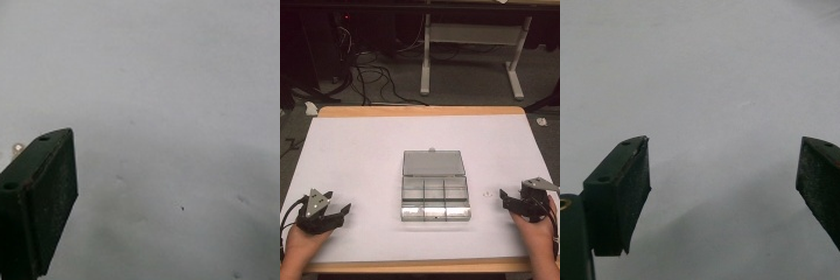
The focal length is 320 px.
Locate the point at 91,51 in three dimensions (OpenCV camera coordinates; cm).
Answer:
(-2.4, -4.5, 16.4)

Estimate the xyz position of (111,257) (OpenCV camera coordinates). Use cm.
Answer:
(-0.9, 3.9, 10.9)

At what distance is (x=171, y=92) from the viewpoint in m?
0.148

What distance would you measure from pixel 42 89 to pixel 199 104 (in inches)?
2.86

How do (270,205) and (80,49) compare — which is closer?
(270,205)

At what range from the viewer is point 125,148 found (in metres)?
0.132

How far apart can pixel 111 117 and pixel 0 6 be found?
10.5 cm

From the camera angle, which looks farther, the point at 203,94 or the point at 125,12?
the point at 125,12

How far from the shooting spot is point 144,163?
128 mm

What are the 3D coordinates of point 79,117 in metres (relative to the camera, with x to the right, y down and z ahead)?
(-0.026, -0.010, 0.142)

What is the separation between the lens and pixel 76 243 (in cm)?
11.2

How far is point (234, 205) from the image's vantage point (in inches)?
4.62

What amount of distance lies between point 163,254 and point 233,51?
0.106m

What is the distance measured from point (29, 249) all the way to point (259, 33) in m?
0.155

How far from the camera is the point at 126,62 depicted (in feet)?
0.521

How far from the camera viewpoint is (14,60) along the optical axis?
163mm

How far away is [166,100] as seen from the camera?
0.145 metres

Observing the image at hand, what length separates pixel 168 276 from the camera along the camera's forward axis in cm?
10.5

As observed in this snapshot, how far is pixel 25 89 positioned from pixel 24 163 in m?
0.087

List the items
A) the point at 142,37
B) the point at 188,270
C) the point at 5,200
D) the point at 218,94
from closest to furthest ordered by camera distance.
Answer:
1. the point at 5,200
2. the point at 188,270
3. the point at 218,94
4. the point at 142,37

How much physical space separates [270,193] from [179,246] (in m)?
0.040

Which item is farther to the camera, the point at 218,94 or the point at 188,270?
the point at 218,94

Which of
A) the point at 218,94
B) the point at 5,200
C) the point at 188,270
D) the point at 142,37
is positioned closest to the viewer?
the point at 5,200
